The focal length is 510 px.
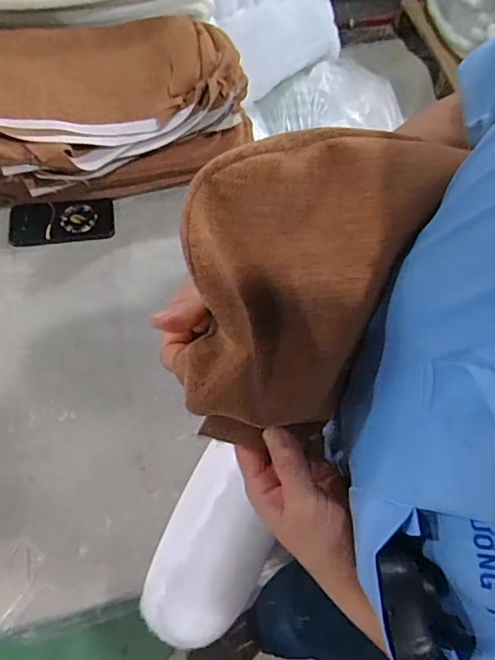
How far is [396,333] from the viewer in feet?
1.10

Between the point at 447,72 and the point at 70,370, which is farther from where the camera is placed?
the point at 447,72

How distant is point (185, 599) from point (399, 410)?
260 millimetres

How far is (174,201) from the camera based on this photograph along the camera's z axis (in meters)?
0.90

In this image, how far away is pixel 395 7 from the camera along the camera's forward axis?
7.797 ft

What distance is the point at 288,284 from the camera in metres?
0.34

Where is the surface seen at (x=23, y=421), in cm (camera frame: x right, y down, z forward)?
(-30.4, 12.5, 69.2)

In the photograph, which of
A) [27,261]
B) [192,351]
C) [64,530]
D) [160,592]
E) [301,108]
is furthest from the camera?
[301,108]

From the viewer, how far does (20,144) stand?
71.6 centimetres

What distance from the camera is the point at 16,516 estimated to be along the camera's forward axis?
633 mm

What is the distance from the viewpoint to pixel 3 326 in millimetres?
754

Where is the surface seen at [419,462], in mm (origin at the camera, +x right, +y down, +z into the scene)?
(94, 72, 277)

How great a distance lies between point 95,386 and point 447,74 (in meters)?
2.04

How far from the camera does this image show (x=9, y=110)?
778mm

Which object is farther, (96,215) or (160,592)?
(96,215)

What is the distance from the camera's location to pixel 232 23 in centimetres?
128.9

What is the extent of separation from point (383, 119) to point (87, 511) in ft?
4.24

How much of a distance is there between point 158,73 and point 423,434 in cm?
77.7

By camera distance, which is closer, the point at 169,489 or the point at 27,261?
the point at 169,489

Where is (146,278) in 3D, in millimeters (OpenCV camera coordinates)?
(-163, -84, 822)

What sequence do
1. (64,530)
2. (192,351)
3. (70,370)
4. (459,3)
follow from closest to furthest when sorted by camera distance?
(192,351) < (64,530) < (70,370) < (459,3)

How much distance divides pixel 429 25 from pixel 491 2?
0.30 m

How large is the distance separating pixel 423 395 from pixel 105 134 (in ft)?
2.24
